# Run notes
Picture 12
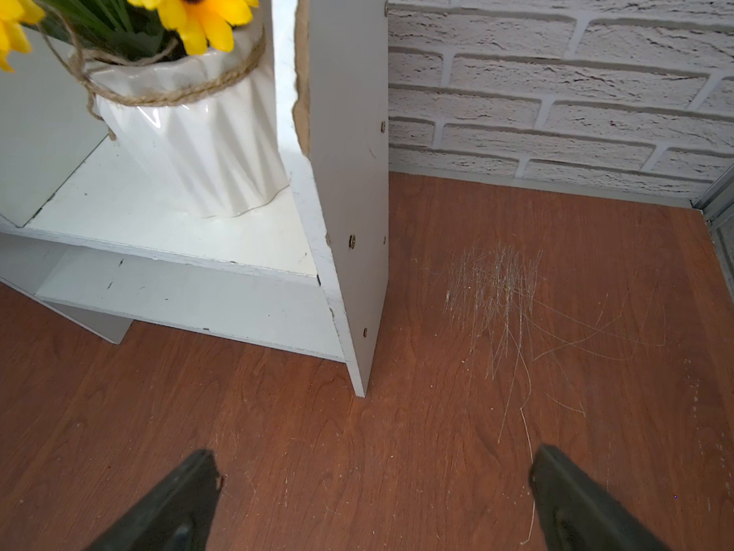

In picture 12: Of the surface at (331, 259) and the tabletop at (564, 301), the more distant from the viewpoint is the tabletop at (564, 301).
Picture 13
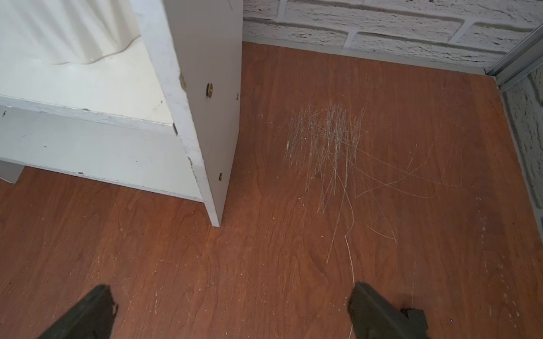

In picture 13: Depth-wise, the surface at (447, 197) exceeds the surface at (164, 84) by 311 mm.
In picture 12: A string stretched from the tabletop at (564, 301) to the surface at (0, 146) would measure 517 mm.
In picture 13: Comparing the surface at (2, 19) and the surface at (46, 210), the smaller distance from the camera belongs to the surface at (2, 19).
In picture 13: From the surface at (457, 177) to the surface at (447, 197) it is 38 mm.
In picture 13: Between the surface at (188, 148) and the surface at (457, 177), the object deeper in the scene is the surface at (457, 177).
